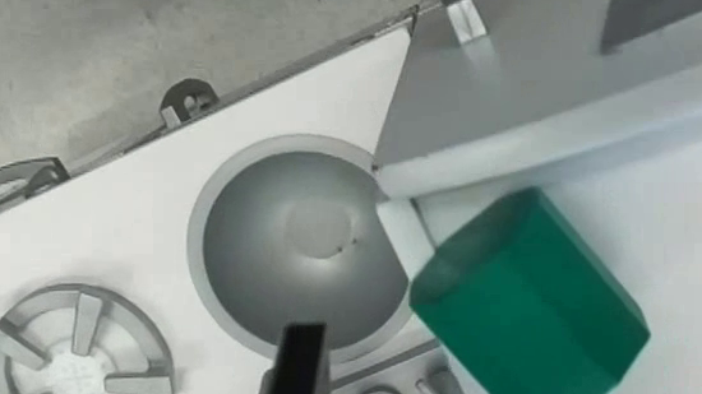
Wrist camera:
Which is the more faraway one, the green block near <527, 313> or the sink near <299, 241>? sink
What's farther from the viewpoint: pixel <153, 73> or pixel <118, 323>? pixel <153, 73>
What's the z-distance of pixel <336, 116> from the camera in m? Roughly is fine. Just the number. 0.61
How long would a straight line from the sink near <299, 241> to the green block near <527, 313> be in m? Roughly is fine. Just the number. 0.47
